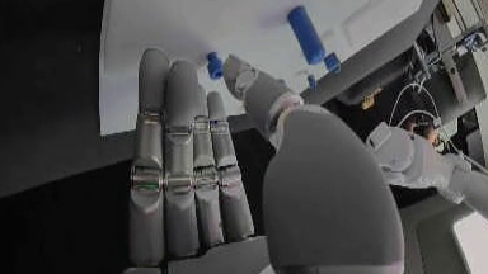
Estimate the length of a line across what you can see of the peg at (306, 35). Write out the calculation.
Real size ≈ 4.2 cm
Opposite edges: (294, 8), (319, 63)
Size in pixels = √((319 − 294)² + (63 − 8)²) = 60 px
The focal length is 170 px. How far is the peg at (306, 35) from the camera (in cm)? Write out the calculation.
Depth = focal length × real size / size in pixels = 170 × 4.2 / 60 = 11.9 cm
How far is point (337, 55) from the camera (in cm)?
27.5
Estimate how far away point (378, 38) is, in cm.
29.3
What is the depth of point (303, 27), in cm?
11.7
